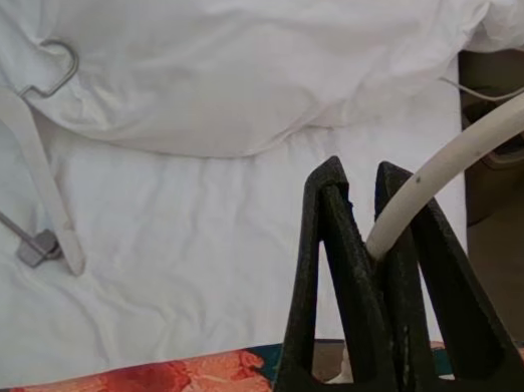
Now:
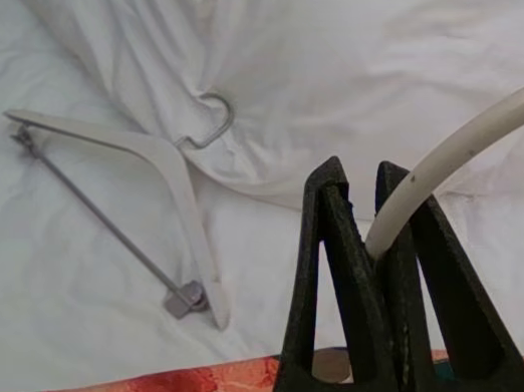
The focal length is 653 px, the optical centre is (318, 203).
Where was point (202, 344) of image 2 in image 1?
[58, 291]
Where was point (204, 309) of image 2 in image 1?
[58, 256]
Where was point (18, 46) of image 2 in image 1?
out of view
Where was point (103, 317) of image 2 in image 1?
out of view
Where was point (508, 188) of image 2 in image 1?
[366, 119]
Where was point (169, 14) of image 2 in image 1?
out of view
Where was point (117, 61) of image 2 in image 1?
out of view
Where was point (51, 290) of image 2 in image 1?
out of view
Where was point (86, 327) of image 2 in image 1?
out of view
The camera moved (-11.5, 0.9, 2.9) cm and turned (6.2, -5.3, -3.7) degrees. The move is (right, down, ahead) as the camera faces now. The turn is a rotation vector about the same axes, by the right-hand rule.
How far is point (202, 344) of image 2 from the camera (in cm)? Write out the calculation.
Match in image 1: (58, 291)
Lens distortion: small
Corrected for the turn = (58, 291) rotated by (-6.2, 5.3, 3.7) degrees = (114, 345)
Shift in x = 114 - 202 = -88 px
Pixels from centre = 114 - 318 = -204 px
Depth = (focal length * move right - pixels from centre * move ahead) / shift = (653 * (-11.5) - (-204) * 2.9) / (-88) = (-7509.5 - (-591.6)) / (-88) = -6917.9 / (-88) = 78.6 cm
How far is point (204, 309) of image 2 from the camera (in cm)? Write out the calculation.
Match in image 1: (58, 256)
Lens distortion: small
Corrected for the turn = (58, 256) rotated by (-6.2, 5.3, 3.7) degrees = (118, 310)
Shift in x = 118 - 204 = -86 px
Pixels from centre = 118 - 318 = -200 px
Depth = (focal length * move right - pixels from centre * move ahead) / shift = (653 * (-11.5) - (-200) * 2.9) / (-86) = (-7509.5 - (-580)) / (-86) = -6929.5 / (-86) = 80.6 cm
